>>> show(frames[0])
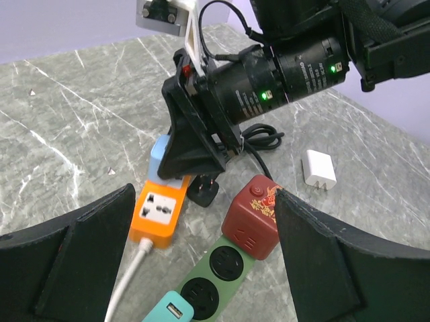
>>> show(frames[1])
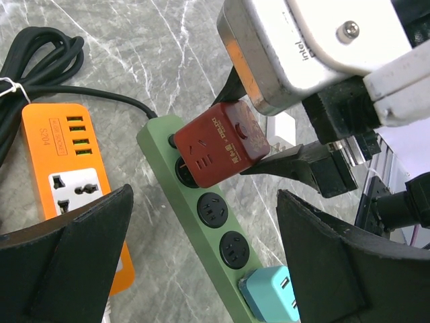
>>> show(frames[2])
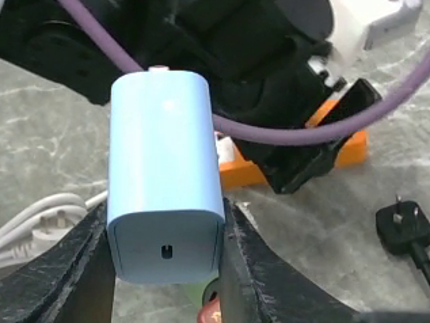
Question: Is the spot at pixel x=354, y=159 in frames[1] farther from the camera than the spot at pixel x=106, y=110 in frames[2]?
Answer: No

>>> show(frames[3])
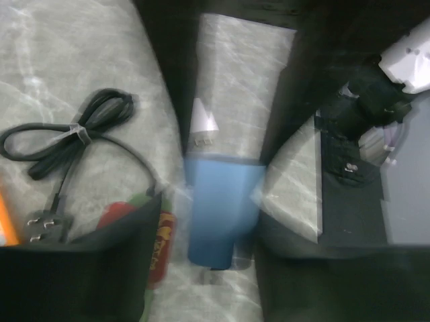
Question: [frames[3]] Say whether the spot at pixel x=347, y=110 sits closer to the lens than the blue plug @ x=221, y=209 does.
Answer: No

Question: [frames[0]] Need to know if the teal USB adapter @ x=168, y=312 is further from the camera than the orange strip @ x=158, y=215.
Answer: No

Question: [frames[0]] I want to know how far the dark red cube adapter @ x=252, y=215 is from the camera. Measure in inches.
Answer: 9.6

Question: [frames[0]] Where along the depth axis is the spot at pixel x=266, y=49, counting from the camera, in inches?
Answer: 8.7

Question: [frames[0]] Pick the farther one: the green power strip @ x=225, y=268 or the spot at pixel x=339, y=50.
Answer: green power strip @ x=225, y=268

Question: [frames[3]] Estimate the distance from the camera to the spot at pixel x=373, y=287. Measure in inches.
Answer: 1.5

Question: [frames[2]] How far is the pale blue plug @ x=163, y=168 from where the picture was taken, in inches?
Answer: 4.8

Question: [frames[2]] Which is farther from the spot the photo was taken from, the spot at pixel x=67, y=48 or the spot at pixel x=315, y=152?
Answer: spot at pixel x=315, y=152

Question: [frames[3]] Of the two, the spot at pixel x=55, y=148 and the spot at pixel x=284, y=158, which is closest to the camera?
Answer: spot at pixel x=55, y=148

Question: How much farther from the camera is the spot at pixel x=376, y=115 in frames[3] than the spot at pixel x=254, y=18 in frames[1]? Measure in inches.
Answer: 12.2

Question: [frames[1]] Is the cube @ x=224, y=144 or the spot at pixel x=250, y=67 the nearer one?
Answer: spot at pixel x=250, y=67

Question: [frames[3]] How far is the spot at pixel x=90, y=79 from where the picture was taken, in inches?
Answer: 14.8

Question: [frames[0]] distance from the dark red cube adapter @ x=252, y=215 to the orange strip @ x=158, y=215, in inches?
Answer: 4.2

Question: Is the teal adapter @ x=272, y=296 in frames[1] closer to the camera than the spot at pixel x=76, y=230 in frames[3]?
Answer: Yes

